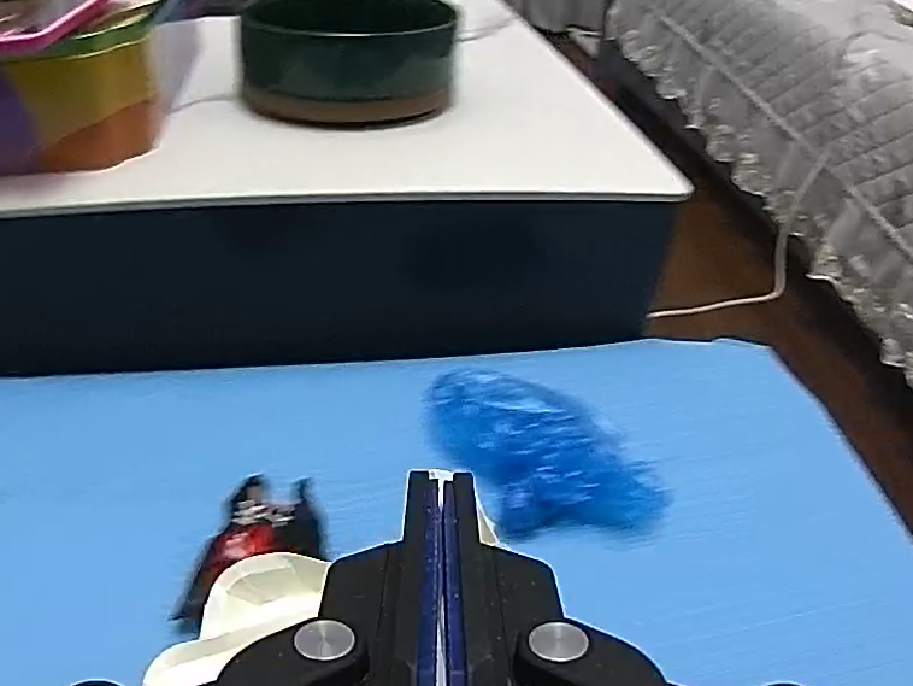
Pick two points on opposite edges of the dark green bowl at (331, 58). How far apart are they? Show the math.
Physical span ≈ 12.6 cm
Edges: (241, 56), (452, 56)
Apparent span = 452 − 241 = 211 px
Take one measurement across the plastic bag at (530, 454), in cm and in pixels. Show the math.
Physical span ≈ 10.7 cm
Edges: (448, 372), (602, 526)
Apparent span = √((602 − 448)² + (526 − 372)²) = 218 px
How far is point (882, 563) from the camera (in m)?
0.31
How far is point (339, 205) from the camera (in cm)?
35.8
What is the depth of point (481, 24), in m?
0.65
